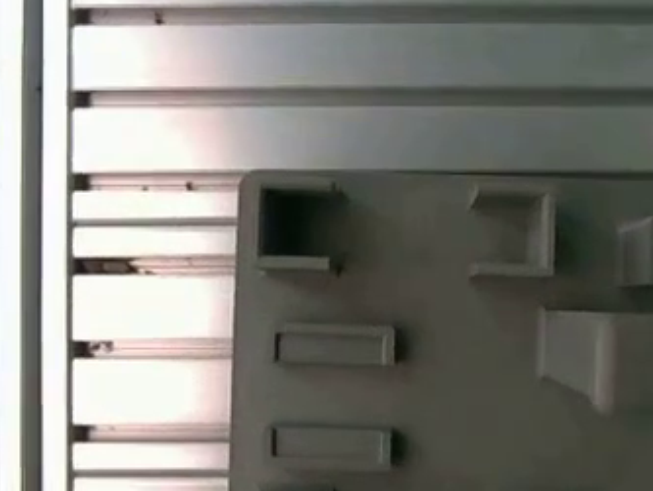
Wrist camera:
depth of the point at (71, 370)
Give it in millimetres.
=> 378 millimeters
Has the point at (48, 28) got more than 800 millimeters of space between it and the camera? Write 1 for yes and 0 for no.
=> 0
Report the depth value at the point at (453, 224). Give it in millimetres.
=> 356 millimeters
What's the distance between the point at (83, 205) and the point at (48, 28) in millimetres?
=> 86 millimeters
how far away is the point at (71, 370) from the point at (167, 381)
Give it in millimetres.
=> 47 millimeters
